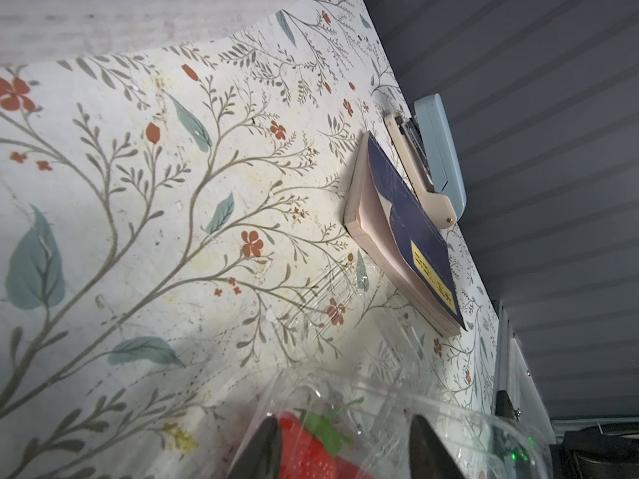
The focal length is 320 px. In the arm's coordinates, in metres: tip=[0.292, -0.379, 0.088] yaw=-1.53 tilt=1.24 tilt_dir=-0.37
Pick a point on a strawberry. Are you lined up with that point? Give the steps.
Strawberry: at (306, 468)
Spot straight below the gripper: (210, 443)
Offset right in the picture ≈ 0.025 m
Offset up in the picture ≈ -0.008 m
Picture right, in the arm's axes = (cos(yaw), sin(yaw)) = (cos(-1.53), sin(-1.53)) = (0.041, -0.999)
Picture up, in the arm's axes = (-sin(yaw), cos(yaw)) = (0.999, 0.041)
Move = offset right × picture right + offset up × picture up = 0.025 × (0.041, -0.999) + (-0.008) × (0.999, 0.041) = (-0.007, -0.025) m
Goal = tip + move = (0.292, -0.379) + (-0.007, -0.025) = (0.285, -0.404) m
Distance to move = √((-0.007)² + (-0.025)²) = 0.026 m
Lined up (within 0.02 m)? 0.026 ≥ 0.02, so no
